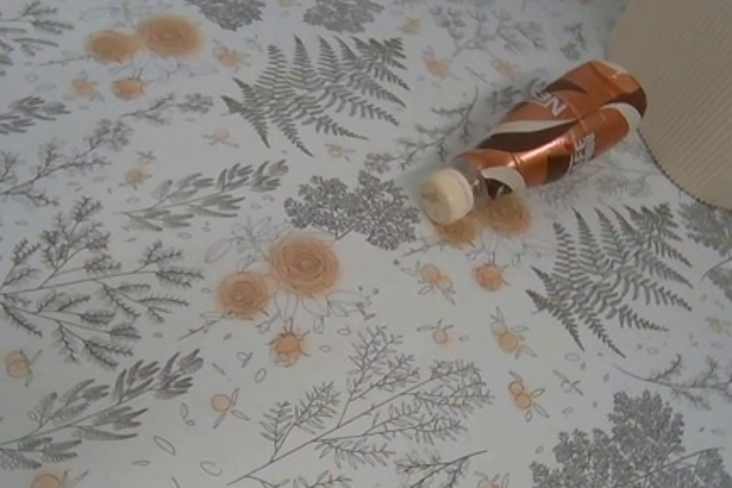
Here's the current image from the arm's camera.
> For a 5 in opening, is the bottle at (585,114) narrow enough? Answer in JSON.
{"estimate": true}
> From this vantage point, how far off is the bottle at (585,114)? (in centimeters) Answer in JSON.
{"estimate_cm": 41.5}
